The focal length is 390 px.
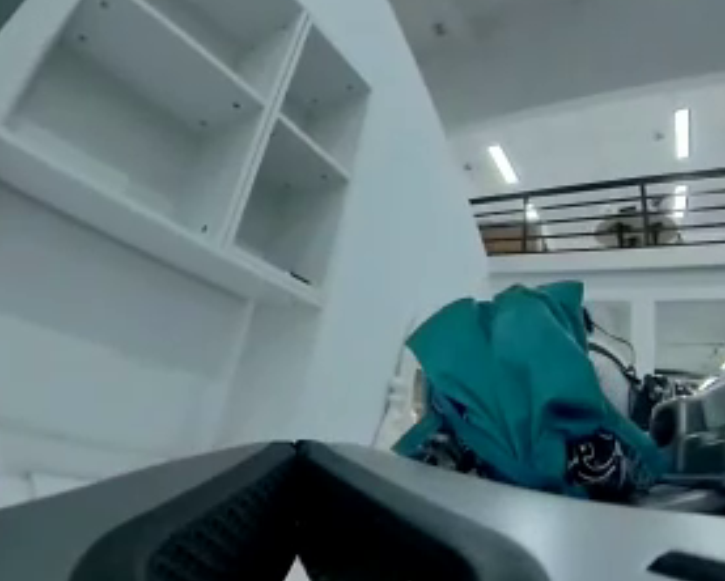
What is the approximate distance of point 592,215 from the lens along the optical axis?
437.1 cm

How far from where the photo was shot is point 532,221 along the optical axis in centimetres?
458.2

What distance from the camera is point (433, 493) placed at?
0.084m

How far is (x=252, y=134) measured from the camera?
732mm

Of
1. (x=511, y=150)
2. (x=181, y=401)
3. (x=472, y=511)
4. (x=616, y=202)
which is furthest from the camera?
(x=511, y=150)

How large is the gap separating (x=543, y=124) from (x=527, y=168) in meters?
0.850

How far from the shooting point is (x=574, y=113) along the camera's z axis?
16.642 ft

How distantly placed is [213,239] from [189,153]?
1.103ft

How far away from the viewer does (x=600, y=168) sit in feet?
18.539

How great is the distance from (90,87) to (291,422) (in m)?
0.850

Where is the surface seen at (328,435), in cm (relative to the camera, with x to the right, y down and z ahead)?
(-10.4, 48.2, 128.0)

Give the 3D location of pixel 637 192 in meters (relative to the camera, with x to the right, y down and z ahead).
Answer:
(3.064, -1.011, 3.974)

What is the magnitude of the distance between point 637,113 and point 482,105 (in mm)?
2264

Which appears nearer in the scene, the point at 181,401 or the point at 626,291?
the point at 181,401

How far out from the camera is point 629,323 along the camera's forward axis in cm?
352.1

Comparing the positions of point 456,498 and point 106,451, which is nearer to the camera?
point 456,498

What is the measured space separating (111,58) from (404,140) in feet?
4.193

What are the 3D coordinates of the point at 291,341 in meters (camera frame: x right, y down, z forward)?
(-0.162, 0.120, 0.907)

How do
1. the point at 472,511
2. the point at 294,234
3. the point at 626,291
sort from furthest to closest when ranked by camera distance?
1. the point at 626,291
2. the point at 294,234
3. the point at 472,511

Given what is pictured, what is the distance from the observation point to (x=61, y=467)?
0.634 meters

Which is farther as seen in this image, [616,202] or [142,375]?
[616,202]

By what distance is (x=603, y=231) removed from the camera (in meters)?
4.288

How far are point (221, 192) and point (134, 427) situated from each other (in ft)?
1.822
